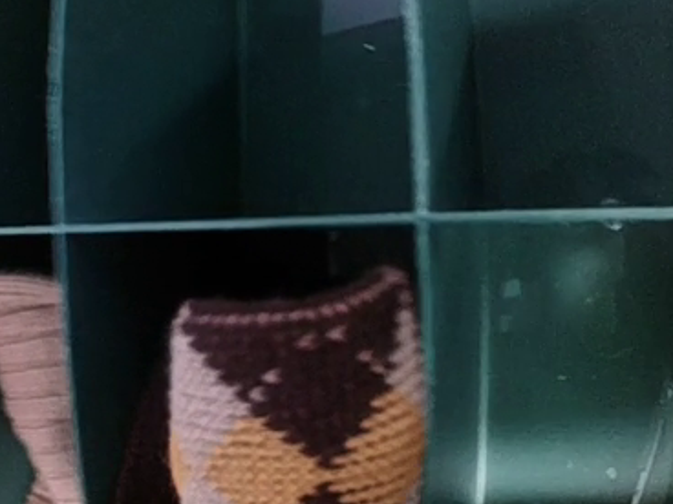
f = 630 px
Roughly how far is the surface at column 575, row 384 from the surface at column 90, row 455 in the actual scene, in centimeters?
10.3 cm.
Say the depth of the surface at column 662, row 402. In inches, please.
5.0 in.
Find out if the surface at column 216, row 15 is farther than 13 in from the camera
No.
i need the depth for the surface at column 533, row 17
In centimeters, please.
13.2 cm.
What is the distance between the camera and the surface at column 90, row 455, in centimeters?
10.1 cm.
